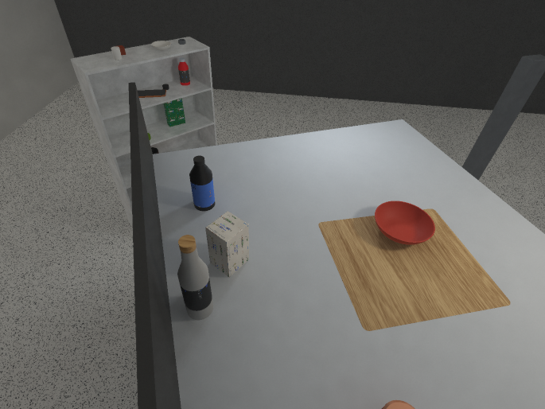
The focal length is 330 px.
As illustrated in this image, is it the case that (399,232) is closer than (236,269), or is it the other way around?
(236,269)

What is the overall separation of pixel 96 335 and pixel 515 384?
1.668 metres

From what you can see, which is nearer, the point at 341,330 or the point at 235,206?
the point at 341,330

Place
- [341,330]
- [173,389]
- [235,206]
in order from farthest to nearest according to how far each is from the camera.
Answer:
[235,206], [341,330], [173,389]

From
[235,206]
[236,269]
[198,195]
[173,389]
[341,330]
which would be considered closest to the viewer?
[173,389]

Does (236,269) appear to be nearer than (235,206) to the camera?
Yes

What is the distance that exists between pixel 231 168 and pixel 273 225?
0.304 meters

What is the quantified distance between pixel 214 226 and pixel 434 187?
0.770 metres

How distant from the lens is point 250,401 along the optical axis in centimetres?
60.6

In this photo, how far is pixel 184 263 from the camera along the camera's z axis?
0.605 meters

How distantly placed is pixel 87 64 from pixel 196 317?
4.224ft

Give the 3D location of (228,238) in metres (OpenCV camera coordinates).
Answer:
(-0.097, 0.075, 0.722)

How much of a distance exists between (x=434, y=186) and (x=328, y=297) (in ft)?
1.949

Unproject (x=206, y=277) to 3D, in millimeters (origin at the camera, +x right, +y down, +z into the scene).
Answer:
(-131, 144, 641)

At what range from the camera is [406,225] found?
961mm

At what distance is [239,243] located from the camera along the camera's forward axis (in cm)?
76.3

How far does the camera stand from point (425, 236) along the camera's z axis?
90.7 cm

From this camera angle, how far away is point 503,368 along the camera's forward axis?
2.225ft

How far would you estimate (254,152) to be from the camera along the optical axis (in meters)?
1.210

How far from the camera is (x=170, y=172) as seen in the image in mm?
1100

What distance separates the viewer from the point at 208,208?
968 mm

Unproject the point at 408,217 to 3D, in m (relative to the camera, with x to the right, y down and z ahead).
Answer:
(0.398, 0.039, 0.972)

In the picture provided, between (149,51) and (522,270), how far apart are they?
1.687 metres
